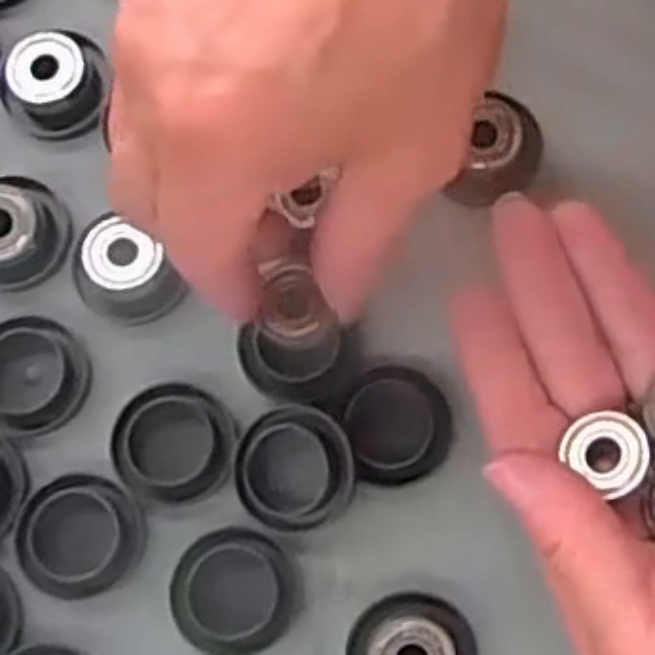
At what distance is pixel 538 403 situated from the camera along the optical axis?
271 mm

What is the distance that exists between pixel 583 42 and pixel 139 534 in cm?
18.6

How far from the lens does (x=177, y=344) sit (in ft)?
1.037

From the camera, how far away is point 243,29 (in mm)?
211

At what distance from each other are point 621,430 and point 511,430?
0.027m

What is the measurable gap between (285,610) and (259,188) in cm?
12.0

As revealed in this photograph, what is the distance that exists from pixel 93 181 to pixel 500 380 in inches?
5.23

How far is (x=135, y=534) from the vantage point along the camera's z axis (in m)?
0.300

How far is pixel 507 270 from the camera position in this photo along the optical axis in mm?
280

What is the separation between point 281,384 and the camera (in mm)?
299

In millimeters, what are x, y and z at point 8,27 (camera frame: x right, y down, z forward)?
(-95, -90, 343)

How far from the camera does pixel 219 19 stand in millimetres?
213

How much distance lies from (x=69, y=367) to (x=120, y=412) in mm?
19

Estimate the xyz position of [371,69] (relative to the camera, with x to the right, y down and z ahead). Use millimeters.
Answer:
(9, -49, 214)

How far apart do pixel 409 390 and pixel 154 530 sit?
0.252ft

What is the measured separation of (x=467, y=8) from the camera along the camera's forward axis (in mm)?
217

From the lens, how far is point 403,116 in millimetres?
224

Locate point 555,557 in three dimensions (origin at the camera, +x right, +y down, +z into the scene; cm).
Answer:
(5.1, 5.1, 24.5)
